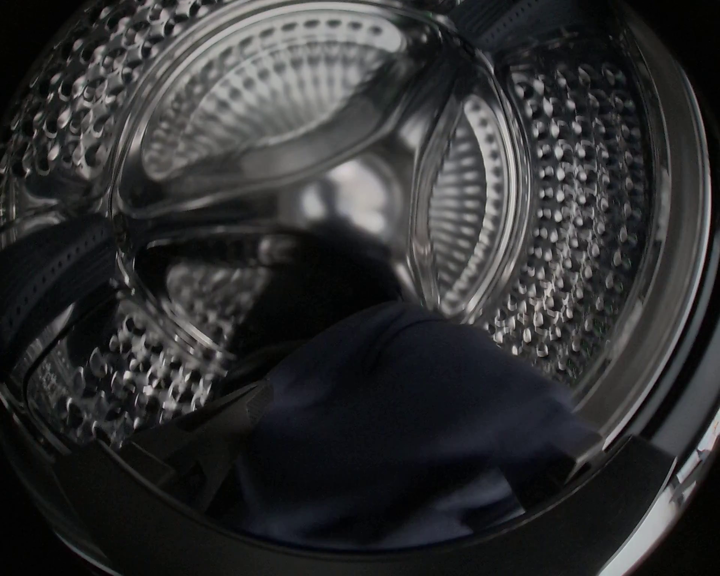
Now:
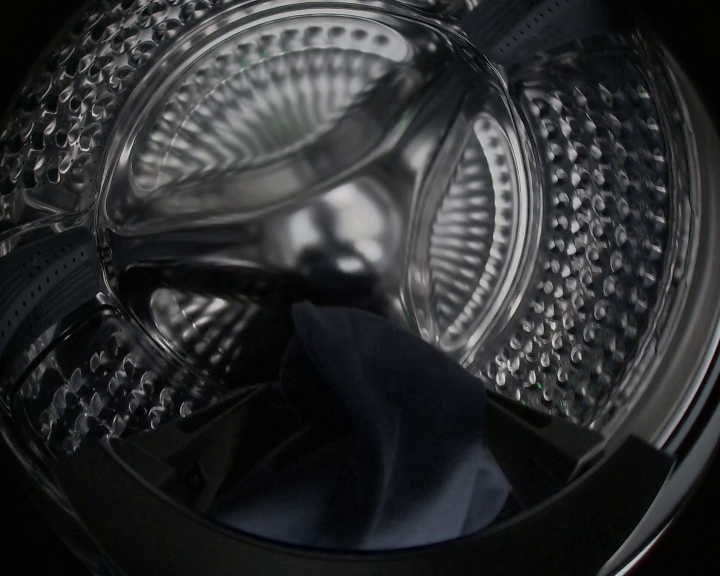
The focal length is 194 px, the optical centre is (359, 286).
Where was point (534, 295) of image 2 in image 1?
[526, 260]
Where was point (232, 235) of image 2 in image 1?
[248, 211]
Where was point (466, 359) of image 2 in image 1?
[467, 322]
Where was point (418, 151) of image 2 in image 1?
[414, 131]
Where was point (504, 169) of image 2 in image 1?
[494, 146]
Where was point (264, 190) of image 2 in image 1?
[278, 168]
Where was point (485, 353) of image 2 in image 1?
[484, 315]
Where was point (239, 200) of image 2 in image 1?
[253, 179]
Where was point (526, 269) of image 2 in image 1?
[518, 237]
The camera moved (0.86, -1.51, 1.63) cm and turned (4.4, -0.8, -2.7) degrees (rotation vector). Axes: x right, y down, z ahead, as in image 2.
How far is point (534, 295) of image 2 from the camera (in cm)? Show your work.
In image 1: (526, 260)
Lens distortion: too large to triangulate
Depth ≈ 19.9 cm
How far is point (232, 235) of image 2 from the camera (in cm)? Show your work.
In image 1: (248, 211)
Lens distortion: too large to triangulate
Depth ≈ 11.7 cm
